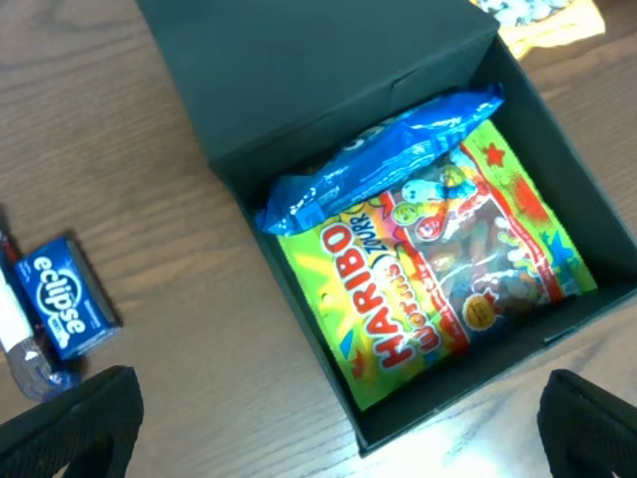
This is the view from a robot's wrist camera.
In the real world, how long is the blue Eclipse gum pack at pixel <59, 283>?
About 7.9 cm.
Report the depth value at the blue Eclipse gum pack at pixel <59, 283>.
30.1 cm from the camera.
